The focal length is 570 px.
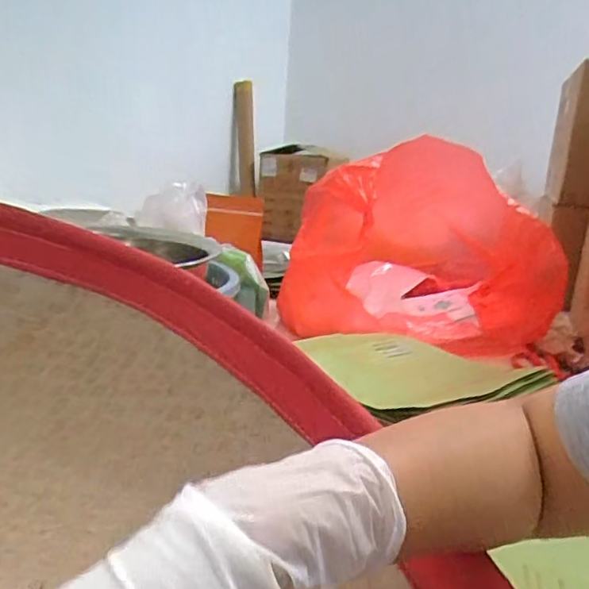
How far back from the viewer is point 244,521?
19.1cm

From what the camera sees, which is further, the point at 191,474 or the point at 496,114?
the point at 496,114

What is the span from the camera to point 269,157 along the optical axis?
2.607 meters

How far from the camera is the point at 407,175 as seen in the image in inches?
39.53

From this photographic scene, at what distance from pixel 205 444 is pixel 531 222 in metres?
0.633

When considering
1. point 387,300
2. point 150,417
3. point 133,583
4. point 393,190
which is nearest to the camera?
point 133,583

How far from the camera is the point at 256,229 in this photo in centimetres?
109.0

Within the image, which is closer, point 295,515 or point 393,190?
point 295,515

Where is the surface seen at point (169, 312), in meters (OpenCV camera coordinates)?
(-0.098, 0.014, 0.447)

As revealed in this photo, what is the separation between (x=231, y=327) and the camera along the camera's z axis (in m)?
0.428

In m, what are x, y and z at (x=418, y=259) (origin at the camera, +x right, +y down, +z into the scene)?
(0.261, -0.073, 1.198)

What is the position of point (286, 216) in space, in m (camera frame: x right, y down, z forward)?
(-0.036, -0.374, 2.724)

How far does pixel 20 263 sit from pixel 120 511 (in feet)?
0.703

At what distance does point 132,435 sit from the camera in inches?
16.91

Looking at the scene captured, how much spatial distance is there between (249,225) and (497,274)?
0.453 m

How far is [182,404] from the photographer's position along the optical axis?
43.5cm

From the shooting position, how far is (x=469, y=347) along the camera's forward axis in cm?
81.5

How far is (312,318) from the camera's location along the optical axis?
825mm

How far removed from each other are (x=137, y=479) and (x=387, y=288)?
1.873 ft

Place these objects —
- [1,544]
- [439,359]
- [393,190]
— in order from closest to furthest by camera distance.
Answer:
[1,544]
[439,359]
[393,190]

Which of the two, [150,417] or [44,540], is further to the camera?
[150,417]

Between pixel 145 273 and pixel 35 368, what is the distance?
4.63 inches

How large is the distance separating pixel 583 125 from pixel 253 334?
988mm
